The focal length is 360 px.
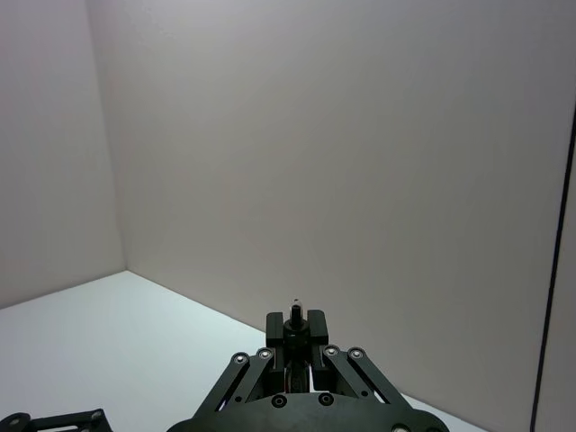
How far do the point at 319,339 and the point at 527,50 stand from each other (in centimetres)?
34.5

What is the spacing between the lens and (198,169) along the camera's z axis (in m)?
0.692

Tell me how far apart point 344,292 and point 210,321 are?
30.7cm

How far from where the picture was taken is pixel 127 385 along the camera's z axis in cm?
53.7

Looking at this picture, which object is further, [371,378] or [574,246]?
[574,246]

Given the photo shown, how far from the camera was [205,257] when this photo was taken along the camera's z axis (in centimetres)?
74.7

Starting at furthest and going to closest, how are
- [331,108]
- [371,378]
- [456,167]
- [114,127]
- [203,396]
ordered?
[114,127] → [203,396] → [331,108] → [456,167] → [371,378]

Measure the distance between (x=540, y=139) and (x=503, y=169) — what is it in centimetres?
4.1

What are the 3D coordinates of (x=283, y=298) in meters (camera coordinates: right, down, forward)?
(-0.003, 0.144, 0.624)

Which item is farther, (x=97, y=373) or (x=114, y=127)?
(x=114, y=127)

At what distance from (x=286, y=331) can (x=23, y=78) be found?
2.892 ft

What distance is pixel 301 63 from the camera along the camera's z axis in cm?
49.1

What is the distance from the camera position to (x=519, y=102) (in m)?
0.339

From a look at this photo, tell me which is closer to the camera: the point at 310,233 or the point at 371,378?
the point at 371,378

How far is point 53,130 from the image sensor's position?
0.796 metres

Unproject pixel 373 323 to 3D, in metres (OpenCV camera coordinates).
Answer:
(0.128, 0.155, 0.513)

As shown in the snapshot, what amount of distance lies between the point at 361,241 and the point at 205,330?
365 mm

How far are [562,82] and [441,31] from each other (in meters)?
0.125

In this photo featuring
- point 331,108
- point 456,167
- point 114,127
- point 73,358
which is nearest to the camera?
point 456,167

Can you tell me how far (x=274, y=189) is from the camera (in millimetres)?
580

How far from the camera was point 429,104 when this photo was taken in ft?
1.295

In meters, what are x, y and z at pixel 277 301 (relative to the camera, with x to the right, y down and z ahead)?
(-0.015, 0.153, 0.637)

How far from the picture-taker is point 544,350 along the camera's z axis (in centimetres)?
37.6
